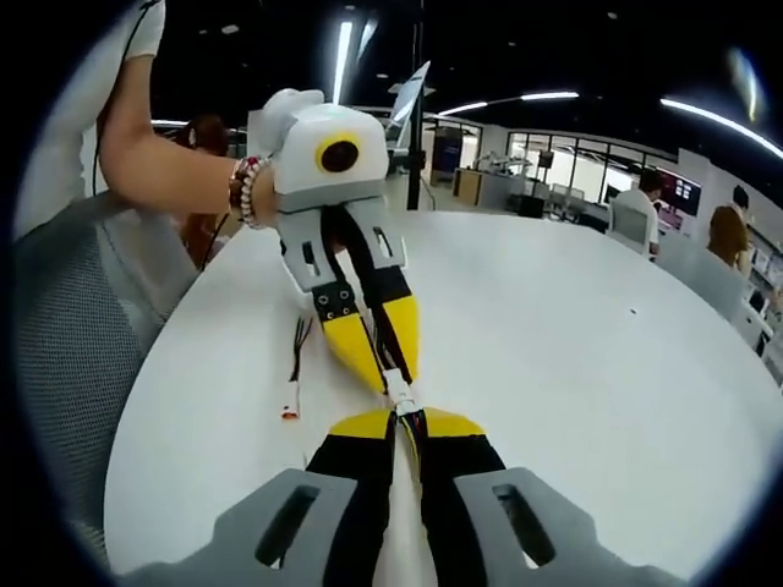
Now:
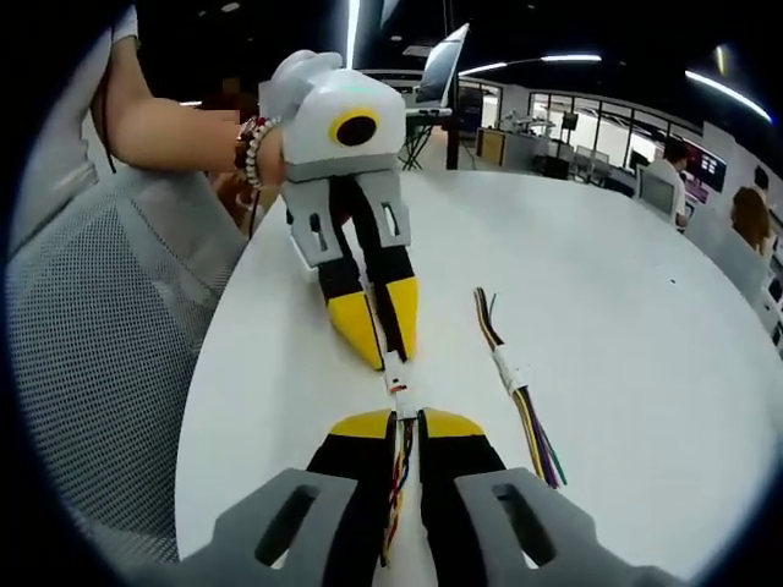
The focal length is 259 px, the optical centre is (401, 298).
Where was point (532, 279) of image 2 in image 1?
[452, 317]
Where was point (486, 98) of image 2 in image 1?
[466, 138]
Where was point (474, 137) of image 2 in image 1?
[451, 178]
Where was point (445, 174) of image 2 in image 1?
[400, 213]
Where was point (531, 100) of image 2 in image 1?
[510, 140]
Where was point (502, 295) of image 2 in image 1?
hidden
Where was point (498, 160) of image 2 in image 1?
[474, 200]
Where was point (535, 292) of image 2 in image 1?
[451, 331]
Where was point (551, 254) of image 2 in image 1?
[483, 291]
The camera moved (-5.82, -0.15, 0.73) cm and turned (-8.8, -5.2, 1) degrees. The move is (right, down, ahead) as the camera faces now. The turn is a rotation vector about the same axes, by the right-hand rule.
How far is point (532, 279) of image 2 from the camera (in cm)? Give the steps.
In image 1: (452, 317)
Lens distortion: too large to triangulate
Depth ≈ 23.0 cm
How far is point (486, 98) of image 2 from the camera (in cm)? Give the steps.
In image 1: (466, 138)
Lens distortion: too large to triangulate
Depth ≈ 458.0 cm
